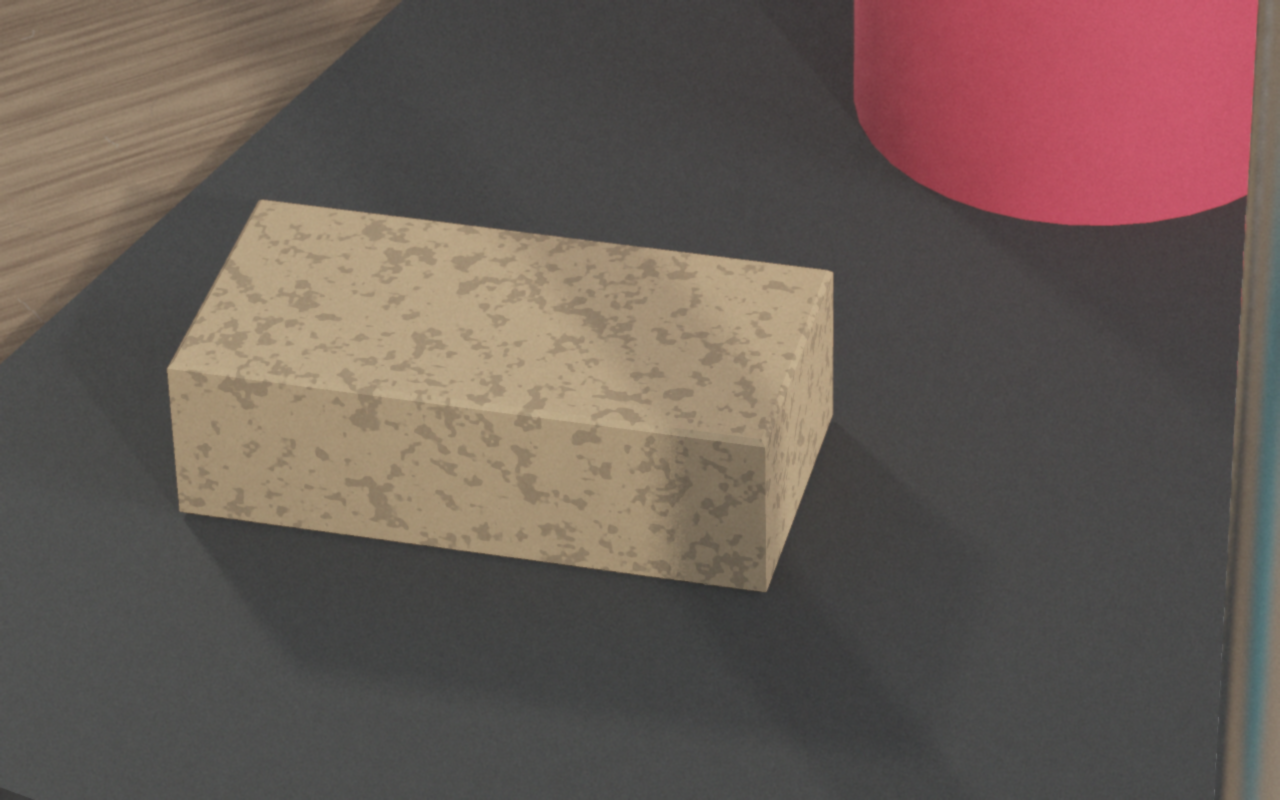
Operator: The box @ x=505, y=394 and the spot at pixel x=64, y=447: distance?
Robot: 8.0 cm
Operator: What's the camera's distance to the box @ x=505, y=394?
Robot: 81.0 cm
Operator: Depth to the spot at pixel x=819, y=254, please.
Robot: 88.8 cm
Operator: What is the true 3D distance from the spot at pixel x=819, y=254 to the spot at pixel x=1130, y=327?
Robot: 5.4 cm
